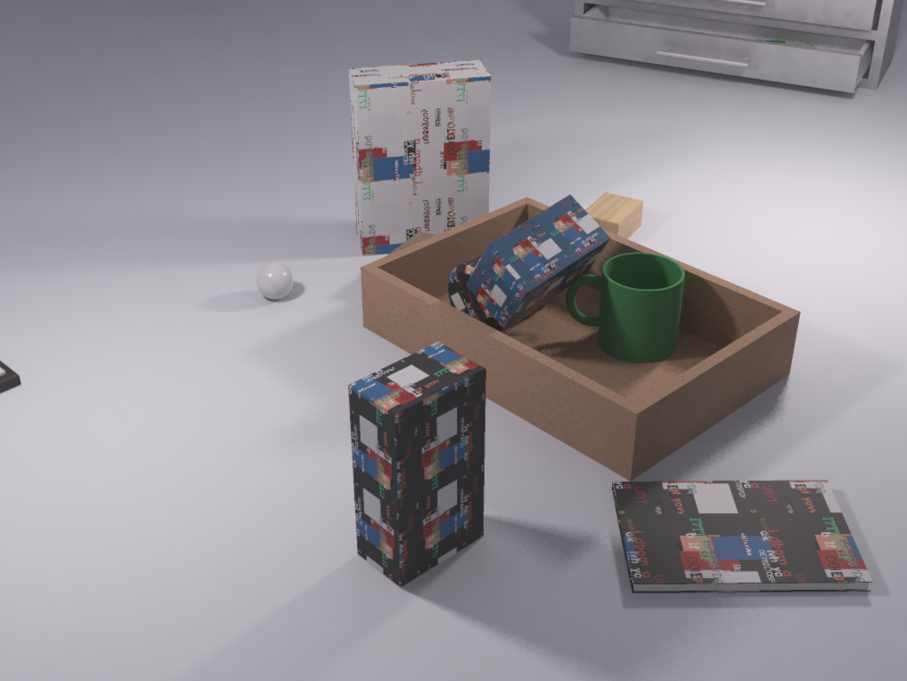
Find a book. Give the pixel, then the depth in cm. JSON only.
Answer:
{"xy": [736, 537], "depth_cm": 100.8}

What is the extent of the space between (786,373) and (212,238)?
72.4 cm

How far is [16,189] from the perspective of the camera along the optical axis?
163.9 cm

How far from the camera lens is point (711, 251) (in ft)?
4.856

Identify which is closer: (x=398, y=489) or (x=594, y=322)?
(x=398, y=489)

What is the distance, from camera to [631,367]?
49.15 inches

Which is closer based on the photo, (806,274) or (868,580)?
(868,580)

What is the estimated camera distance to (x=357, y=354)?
127.6 cm

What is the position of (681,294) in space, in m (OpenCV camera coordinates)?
(0.237, -0.047, 1.240)

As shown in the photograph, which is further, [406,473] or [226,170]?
[226,170]

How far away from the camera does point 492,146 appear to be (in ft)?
5.800

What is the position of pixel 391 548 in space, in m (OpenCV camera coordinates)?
(-0.050, 0.167, 0.959)

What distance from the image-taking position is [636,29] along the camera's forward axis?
2.020m

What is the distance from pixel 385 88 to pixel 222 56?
85.9 cm

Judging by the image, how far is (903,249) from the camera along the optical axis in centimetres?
148.4

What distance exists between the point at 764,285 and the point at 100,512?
0.795 metres

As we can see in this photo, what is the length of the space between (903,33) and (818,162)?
0.691 m

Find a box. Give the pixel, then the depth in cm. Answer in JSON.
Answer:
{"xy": [419, 150], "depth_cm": 141.1}

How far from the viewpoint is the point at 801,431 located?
1157 millimetres
